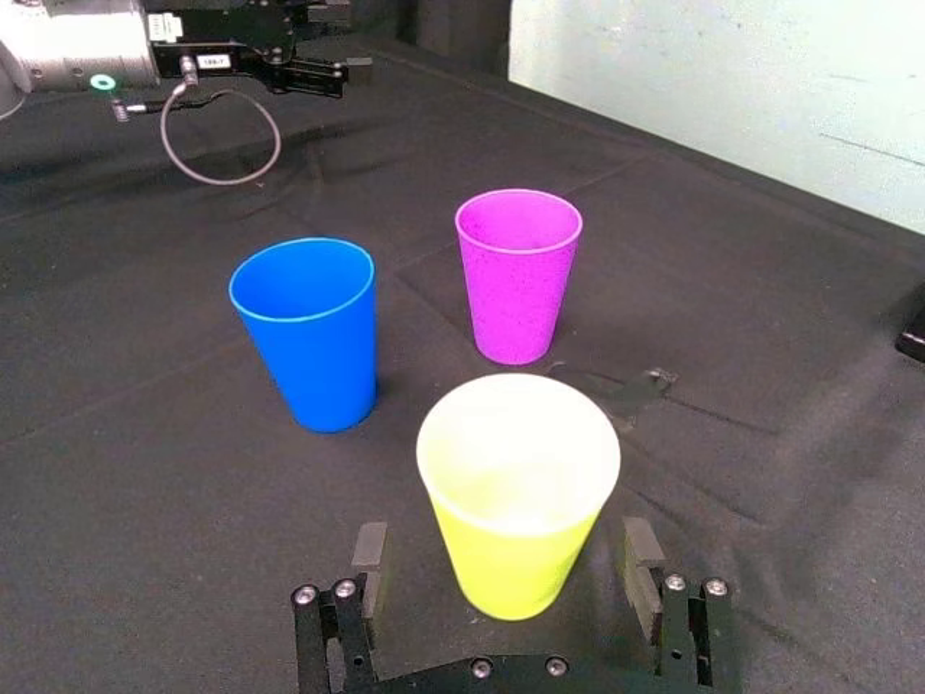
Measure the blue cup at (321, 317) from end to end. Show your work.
Real size ≈ 9.3 cm
Edge pixels: (282, 243), (370, 408)
Size in pixels = sqrt((370 - 282)^2 + (408 - 243)^2) = 187 px
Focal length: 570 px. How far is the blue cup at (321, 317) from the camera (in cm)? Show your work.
Distance from the camera = focal length * real size / size in pixels = 570 * 9.3 / 187 = 28.3 cm
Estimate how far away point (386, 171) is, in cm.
51.3
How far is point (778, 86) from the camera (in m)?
0.70
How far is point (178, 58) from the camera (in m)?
0.39
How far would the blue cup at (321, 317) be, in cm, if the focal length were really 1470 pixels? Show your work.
Distance from the camera = focal length * real size / size in pixels = 1470 * 9.3 / 187 = 73.1 cm
